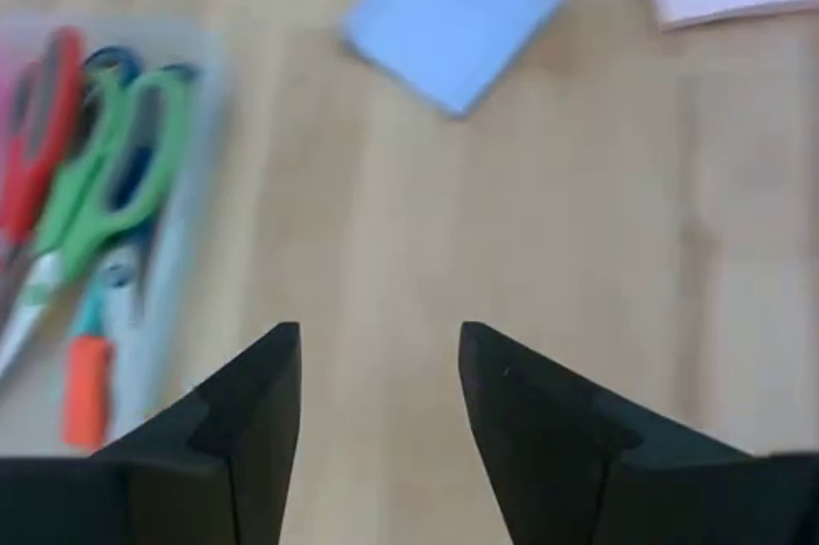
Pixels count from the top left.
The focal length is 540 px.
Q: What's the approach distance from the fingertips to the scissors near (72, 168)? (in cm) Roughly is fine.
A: 14
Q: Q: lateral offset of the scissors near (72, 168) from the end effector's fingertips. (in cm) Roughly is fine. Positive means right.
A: -13
